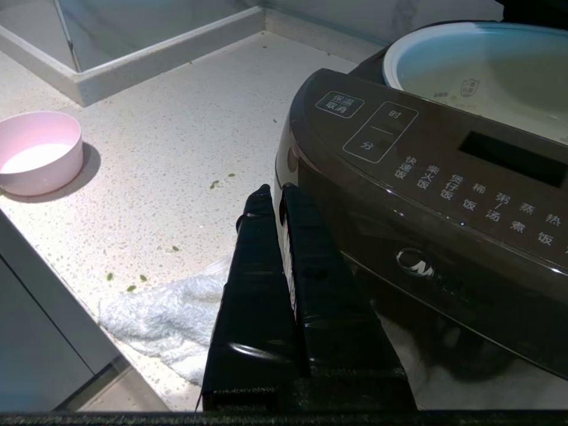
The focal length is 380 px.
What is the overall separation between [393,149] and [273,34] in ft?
2.197

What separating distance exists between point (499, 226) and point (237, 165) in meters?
0.356

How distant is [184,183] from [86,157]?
5.47 inches

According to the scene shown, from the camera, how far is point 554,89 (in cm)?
37.6

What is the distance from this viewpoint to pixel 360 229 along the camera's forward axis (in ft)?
0.575

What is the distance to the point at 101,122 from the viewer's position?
1.707 feet

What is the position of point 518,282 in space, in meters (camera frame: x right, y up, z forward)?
(0.085, -0.025, 0.144)

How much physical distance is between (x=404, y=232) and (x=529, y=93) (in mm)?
321

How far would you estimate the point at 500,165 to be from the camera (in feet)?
0.563

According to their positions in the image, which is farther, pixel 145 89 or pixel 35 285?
pixel 35 285

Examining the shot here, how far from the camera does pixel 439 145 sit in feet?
0.593

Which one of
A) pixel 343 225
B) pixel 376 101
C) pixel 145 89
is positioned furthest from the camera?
pixel 145 89

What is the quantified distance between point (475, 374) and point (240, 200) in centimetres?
29.7

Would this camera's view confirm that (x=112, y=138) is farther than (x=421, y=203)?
Yes

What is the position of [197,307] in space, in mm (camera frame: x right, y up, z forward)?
(-69, -75, 297)

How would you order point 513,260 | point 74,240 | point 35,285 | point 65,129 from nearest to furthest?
point 513,260 < point 74,240 < point 65,129 < point 35,285

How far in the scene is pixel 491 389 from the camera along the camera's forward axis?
184mm

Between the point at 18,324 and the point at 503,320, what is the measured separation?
2.669ft

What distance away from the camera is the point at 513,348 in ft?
0.517

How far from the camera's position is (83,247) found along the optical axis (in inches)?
14.54

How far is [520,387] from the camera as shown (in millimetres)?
173

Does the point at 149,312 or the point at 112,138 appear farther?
the point at 112,138

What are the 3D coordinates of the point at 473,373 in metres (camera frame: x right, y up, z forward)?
(0.087, -0.075, 0.183)
